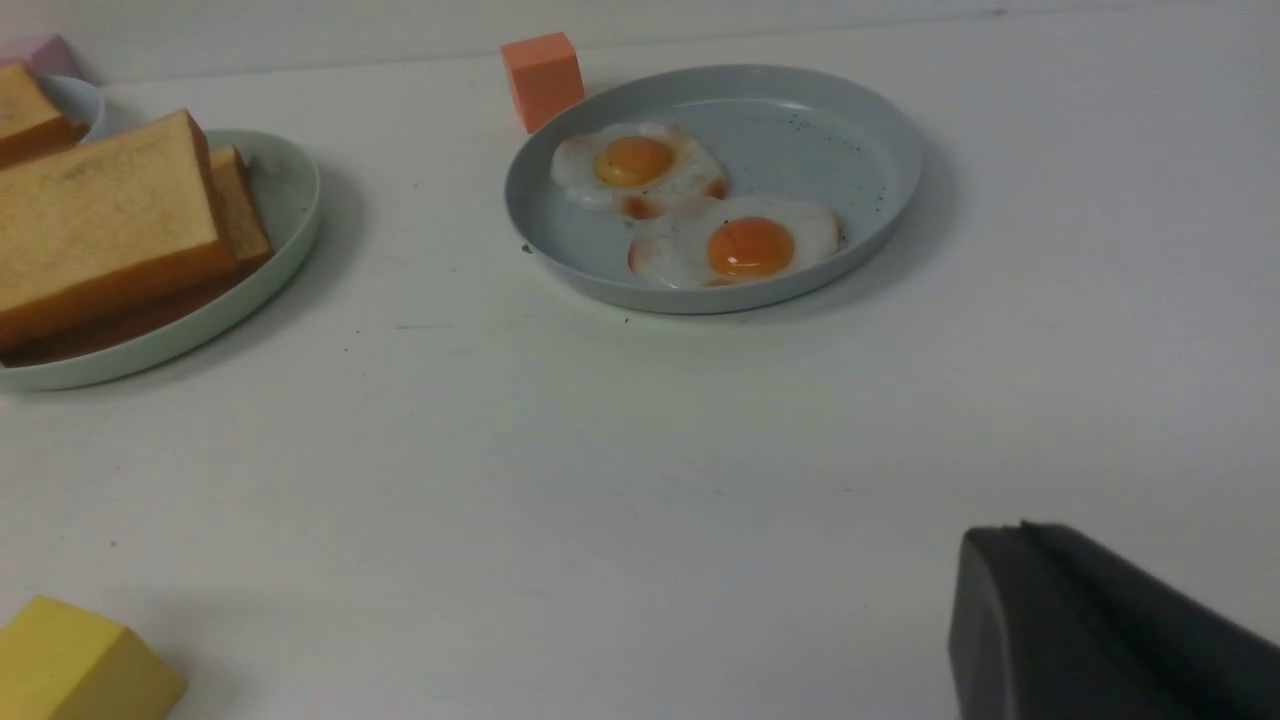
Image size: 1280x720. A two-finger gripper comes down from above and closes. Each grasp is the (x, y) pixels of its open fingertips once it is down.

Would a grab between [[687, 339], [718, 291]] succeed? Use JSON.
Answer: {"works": true}

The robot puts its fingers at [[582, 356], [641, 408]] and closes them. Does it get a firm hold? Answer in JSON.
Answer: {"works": false, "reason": "misses"}

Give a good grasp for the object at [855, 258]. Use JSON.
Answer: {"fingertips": [[720, 355], [722, 276]]}

